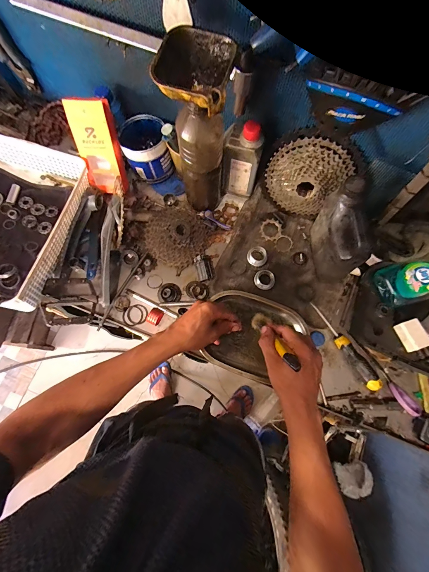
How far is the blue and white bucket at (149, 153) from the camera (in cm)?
59.6
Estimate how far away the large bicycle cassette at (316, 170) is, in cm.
53.4
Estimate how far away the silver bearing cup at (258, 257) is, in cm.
58.5
